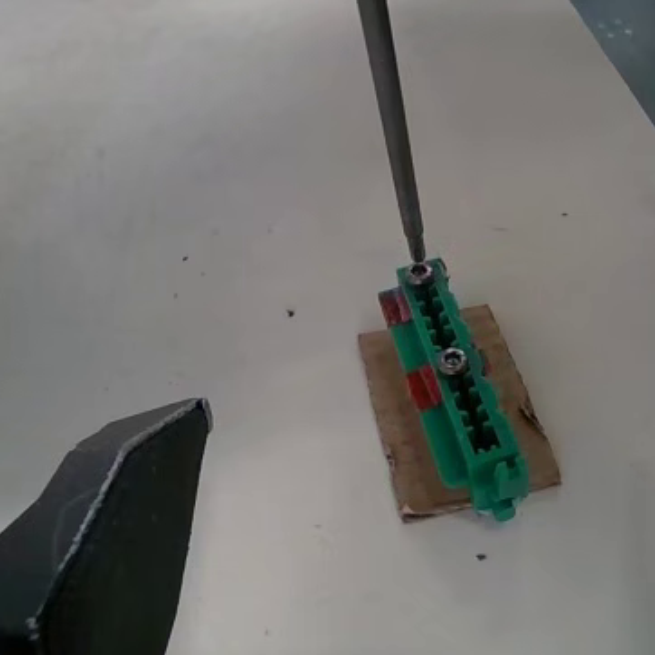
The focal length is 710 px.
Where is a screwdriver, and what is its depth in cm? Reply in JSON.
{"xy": [384, 31], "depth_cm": 8.8}
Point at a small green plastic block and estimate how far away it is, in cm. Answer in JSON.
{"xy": [473, 442], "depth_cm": 11.6}
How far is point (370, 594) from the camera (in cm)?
11.5
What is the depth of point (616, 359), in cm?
13.7
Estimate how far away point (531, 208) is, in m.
0.161
